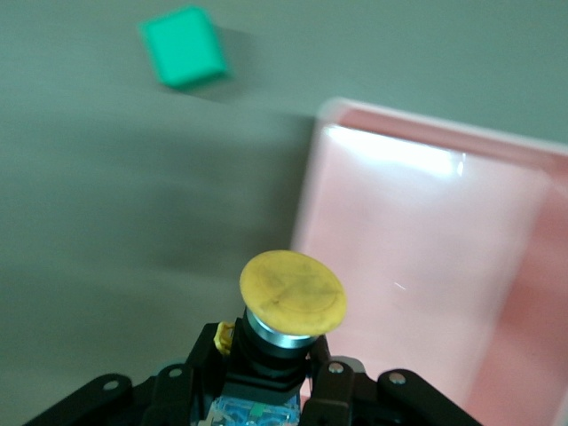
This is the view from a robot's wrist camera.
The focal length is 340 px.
Question: What depth does the camera see the spot at pixel (381, 110) at, in cm? Format: JSON
Answer: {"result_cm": 23.1}

Question: Distance from camera to the spot at pixel (172, 51): does it exceed 40 centimetres? Format: JSON
Answer: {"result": false}

Question: For this image, is the spot at pixel (284, 90) less than 60 centimetres away from the camera? Format: JSON
Answer: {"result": true}

Question: How far does the spot at pixel (313, 148) sit from the spot at pixel (172, 51), in cm? Format: JSON
Answer: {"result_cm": 14.7}

Question: Does the spot at pixel (266, 182) lie beyond 50 centimetres of the camera? Format: JSON
Answer: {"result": false}

Question: What is the distance between the camera and the spot at pixel (512, 274), in cm? Format: JSON
Answer: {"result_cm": 34.9}

Question: What depth does the camera see the spot at pixel (313, 148) at, in cm? Format: JSON
Answer: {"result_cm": 33.0}

